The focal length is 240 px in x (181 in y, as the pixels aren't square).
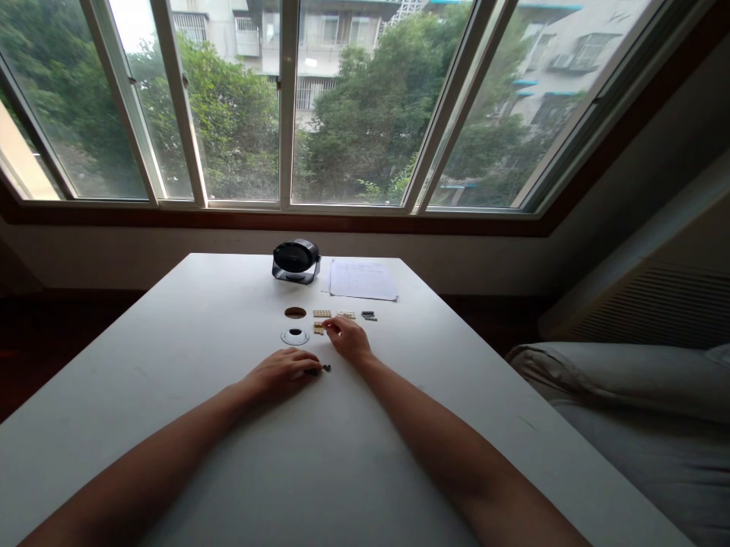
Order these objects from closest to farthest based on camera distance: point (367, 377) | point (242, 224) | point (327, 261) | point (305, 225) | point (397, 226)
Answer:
1. point (367, 377)
2. point (327, 261)
3. point (242, 224)
4. point (305, 225)
5. point (397, 226)

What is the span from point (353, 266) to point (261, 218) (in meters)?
0.81

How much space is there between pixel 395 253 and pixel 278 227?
103.1 centimetres

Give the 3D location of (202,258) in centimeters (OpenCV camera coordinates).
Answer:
(-66.2, -8.7, 84.4)

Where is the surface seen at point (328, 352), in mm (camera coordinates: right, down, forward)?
(-81, 232, 526)

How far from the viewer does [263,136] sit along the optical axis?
6.38 metres

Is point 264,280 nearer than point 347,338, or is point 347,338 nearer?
point 347,338

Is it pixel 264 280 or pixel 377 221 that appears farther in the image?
pixel 377 221

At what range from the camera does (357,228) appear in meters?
1.73

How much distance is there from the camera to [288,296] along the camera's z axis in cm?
69.8

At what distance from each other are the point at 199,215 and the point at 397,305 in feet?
4.26

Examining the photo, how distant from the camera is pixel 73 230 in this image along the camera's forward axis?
3.326ft

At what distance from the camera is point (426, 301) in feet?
2.69

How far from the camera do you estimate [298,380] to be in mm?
426

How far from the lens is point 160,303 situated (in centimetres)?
54.0

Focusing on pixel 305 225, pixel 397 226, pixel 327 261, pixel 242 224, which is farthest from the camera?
pixel 397 226

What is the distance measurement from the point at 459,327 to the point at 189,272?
0.86 meters

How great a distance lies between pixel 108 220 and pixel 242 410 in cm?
166.8

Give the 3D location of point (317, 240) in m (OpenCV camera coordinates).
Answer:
(-0.351, -0.332, 1.742)

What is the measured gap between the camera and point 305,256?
0.71 m

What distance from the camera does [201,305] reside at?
1.865 feet

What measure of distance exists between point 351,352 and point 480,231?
5.750ft
